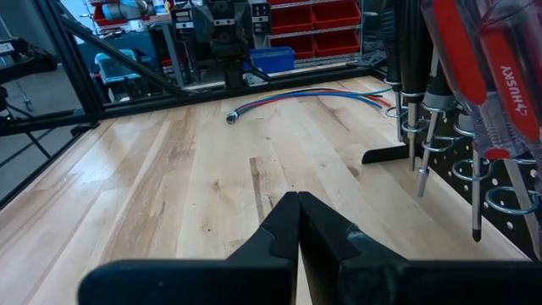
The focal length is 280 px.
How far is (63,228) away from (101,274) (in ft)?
1.31

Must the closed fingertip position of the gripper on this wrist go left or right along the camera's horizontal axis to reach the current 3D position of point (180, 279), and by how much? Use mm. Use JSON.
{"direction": "left", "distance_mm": 22}

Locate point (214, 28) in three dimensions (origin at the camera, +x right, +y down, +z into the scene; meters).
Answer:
(-0.108, -0.235, 0.509)

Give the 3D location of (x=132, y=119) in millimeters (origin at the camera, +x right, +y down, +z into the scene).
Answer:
(-343, -85, 666)

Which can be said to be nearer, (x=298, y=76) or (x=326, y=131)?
(x=326, y=131)

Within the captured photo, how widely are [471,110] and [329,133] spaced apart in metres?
0.32

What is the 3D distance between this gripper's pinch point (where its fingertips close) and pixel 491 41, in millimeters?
115

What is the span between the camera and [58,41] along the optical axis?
58.9 cm

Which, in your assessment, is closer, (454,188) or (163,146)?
(454,188)

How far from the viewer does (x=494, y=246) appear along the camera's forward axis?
24.4cm

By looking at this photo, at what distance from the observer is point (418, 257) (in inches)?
9.65

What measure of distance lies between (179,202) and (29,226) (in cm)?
19.6

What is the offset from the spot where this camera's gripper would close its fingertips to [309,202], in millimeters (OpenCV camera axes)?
(2, -2, -17)

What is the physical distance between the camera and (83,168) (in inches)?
18.63

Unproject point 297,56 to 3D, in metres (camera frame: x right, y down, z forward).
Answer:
(0.327, -1.247, 3.491)

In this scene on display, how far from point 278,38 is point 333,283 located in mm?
3649

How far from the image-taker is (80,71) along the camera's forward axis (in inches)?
24.79

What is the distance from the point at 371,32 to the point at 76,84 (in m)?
3.62

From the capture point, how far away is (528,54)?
11.6 cm

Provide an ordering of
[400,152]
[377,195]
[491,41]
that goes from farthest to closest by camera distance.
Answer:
[400,152] > [377,195] > [491,41]

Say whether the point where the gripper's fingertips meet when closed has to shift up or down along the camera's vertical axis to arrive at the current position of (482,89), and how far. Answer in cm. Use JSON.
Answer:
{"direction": "up", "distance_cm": 5.2}

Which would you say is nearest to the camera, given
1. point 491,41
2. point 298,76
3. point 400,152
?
point 491,41

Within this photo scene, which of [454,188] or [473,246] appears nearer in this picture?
[473,246]

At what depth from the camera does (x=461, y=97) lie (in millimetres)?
154

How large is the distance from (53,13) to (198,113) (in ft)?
1.16

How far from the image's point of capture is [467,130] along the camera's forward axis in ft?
0.63

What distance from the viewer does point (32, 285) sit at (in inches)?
10.57
